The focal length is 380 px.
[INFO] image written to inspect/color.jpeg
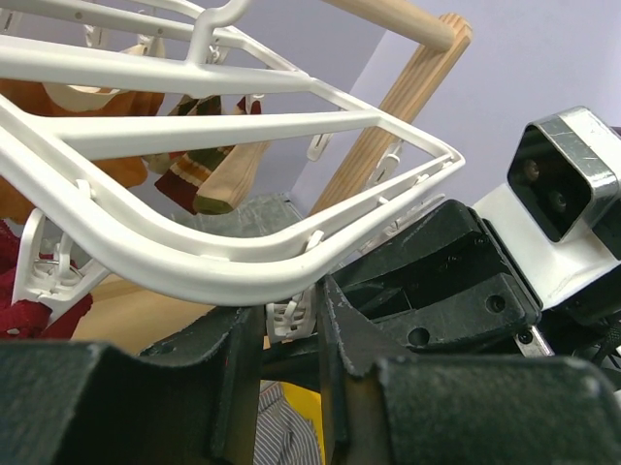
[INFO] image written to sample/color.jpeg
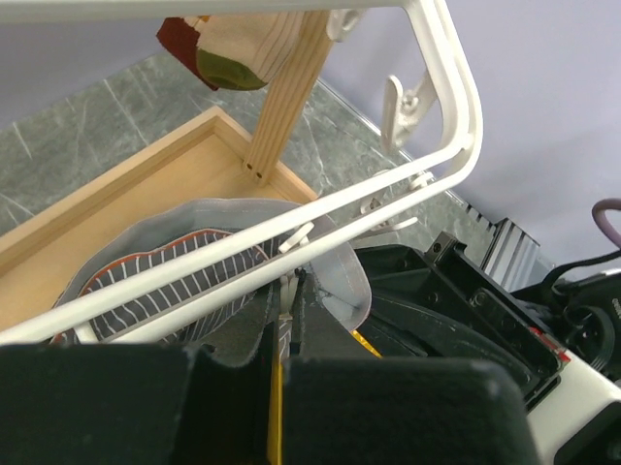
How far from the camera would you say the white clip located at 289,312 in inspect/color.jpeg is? 0.162 m
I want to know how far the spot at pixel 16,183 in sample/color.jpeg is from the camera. 0.497 m
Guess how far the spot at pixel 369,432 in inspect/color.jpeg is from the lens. 0.050 m
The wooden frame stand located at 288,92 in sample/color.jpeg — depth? 0.453 m
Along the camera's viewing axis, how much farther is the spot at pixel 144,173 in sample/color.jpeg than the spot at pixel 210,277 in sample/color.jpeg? 0.429 m
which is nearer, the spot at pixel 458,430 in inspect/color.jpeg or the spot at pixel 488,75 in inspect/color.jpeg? the spot at pixel 458,430 in inspect/color.jpeg
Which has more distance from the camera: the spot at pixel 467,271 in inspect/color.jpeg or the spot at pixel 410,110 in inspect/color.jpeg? the spot at pixel 410,110 in inspect/color.jpeg
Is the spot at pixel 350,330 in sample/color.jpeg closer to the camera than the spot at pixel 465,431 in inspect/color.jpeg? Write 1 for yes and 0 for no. 0
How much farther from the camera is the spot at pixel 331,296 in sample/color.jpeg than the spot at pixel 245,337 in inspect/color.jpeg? 0.082 m
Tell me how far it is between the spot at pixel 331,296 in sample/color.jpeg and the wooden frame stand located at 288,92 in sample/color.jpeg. 0.339 m
